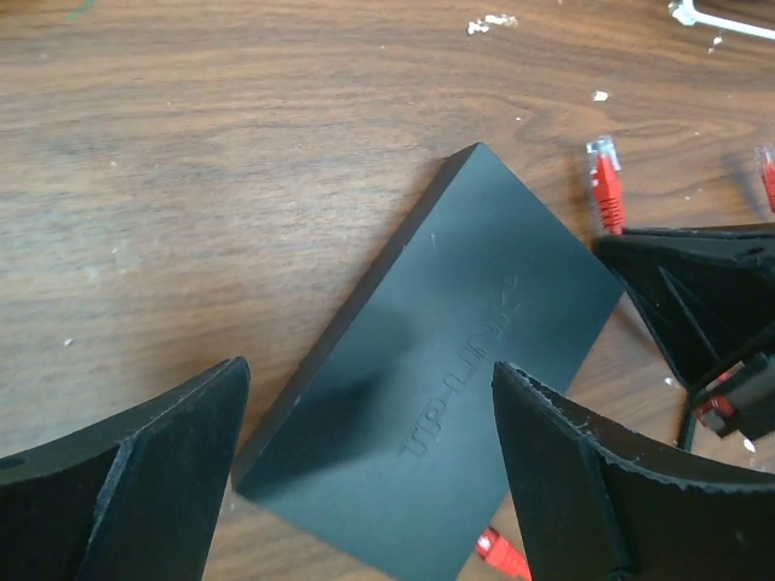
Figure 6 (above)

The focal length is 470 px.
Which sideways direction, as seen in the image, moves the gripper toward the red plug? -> right
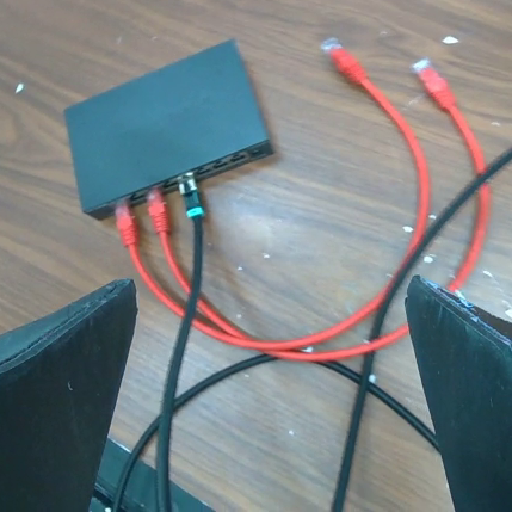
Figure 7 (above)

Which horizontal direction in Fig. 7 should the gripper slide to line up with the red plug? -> right
